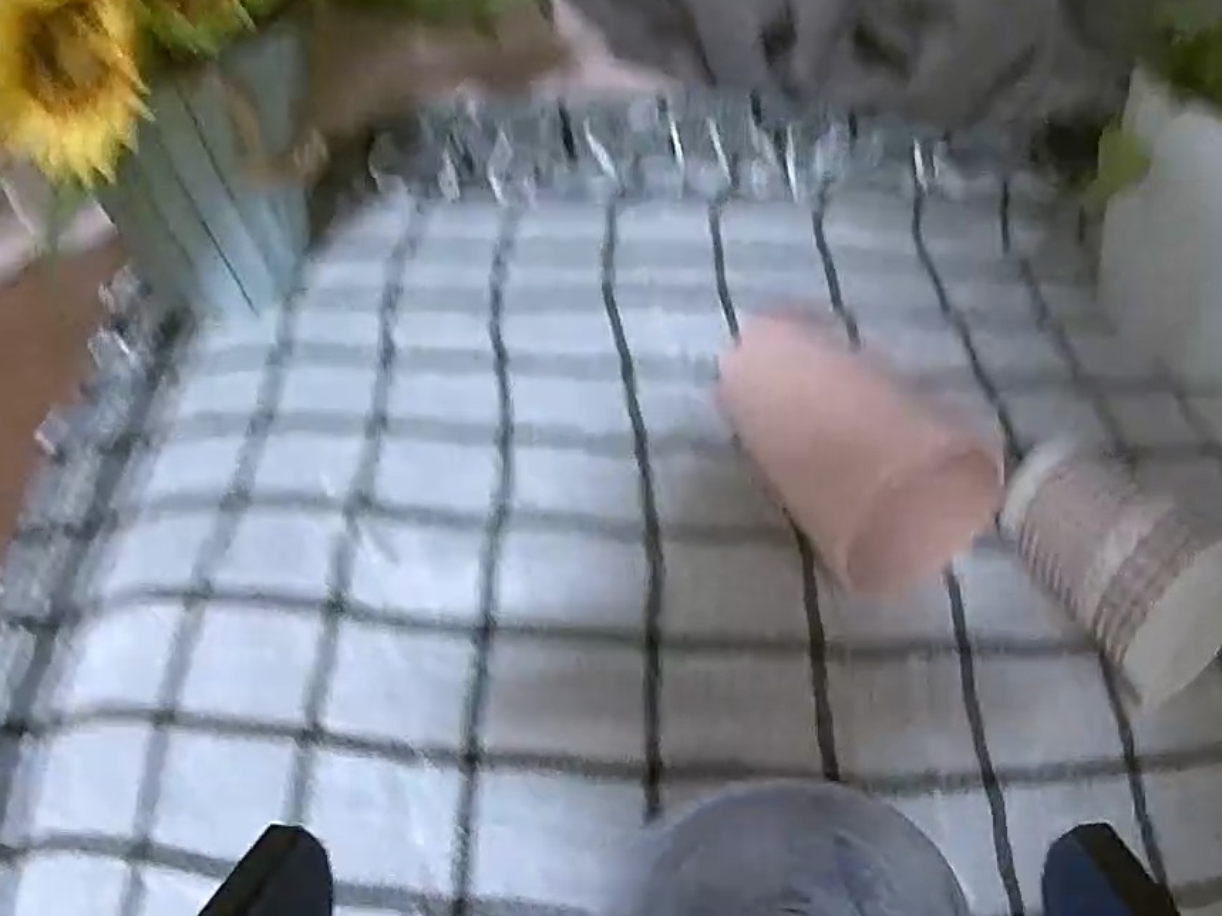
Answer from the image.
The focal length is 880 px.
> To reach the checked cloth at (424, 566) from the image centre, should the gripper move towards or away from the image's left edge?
towards
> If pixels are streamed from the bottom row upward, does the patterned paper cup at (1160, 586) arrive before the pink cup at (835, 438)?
yes
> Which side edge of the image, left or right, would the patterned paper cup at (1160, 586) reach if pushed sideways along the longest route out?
left
